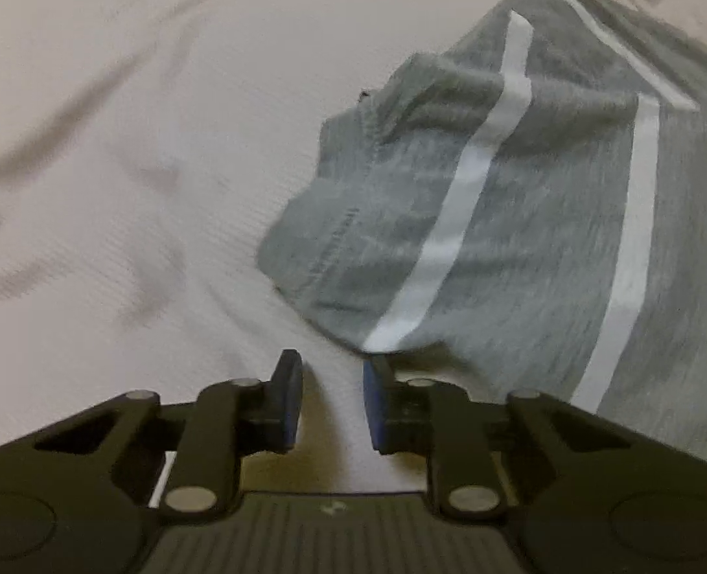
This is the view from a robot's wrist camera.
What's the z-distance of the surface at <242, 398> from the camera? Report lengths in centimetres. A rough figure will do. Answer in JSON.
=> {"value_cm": 10}
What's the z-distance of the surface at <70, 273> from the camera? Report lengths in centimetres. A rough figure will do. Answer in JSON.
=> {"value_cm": 19}
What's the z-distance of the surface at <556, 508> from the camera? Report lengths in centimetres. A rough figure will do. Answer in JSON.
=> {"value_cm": 5}
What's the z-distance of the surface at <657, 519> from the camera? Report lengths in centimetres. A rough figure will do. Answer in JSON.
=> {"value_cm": 5}
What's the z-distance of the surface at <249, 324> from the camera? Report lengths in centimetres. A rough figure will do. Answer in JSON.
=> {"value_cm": 18}
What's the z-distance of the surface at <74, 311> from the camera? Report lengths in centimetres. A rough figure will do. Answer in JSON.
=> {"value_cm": 18}
